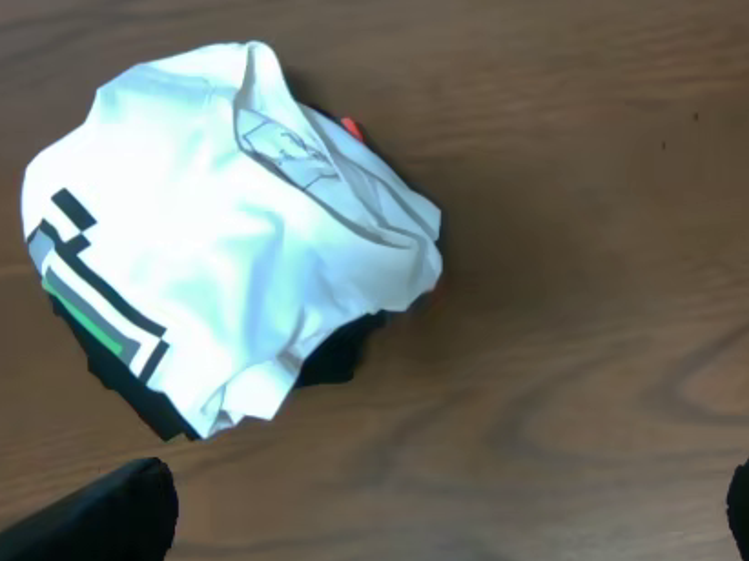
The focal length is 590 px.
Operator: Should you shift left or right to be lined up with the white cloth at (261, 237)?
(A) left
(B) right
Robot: A
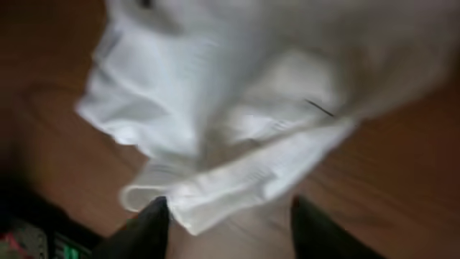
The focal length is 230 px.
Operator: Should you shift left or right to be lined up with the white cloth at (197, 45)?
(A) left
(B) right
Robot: A
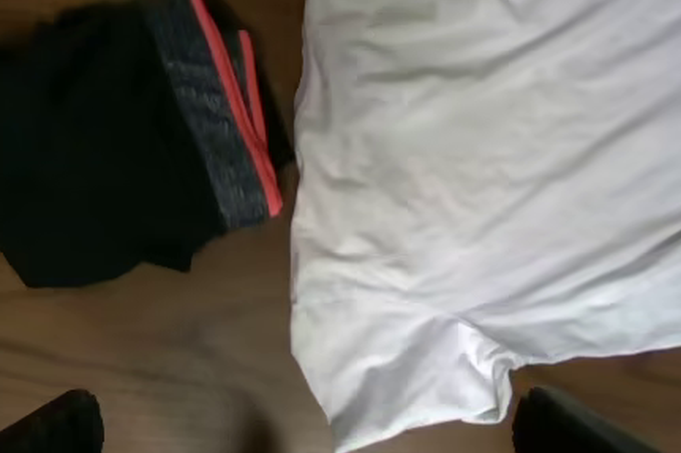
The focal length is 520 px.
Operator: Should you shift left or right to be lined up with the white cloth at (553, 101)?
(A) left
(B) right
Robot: B
